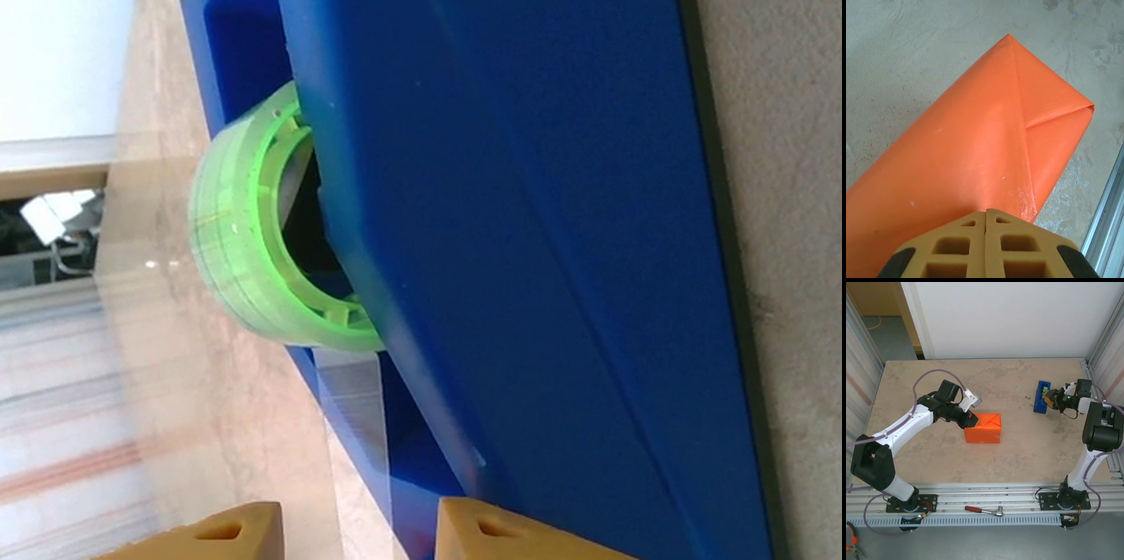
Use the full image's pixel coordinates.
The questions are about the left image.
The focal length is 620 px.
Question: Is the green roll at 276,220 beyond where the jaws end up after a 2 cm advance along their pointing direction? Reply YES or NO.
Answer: NO

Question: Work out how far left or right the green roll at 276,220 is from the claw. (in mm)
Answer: 12 mm left, approximately.

